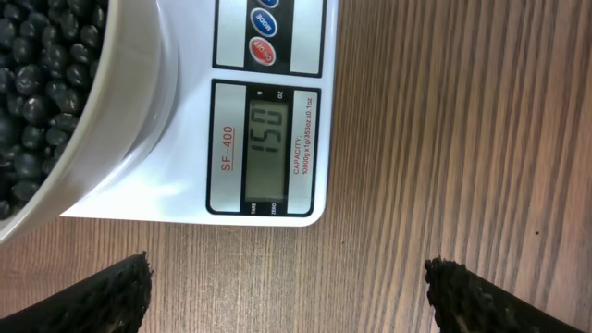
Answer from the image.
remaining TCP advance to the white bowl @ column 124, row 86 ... 1 centimeter
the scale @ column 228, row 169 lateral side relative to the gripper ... left
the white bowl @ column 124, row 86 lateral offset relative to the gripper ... left: 5 centimeters
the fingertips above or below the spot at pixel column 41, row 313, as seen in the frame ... above
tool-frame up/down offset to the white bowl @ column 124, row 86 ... up: 6 centimeters
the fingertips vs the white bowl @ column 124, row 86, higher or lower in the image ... lower
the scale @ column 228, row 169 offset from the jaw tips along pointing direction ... 7 centimeters
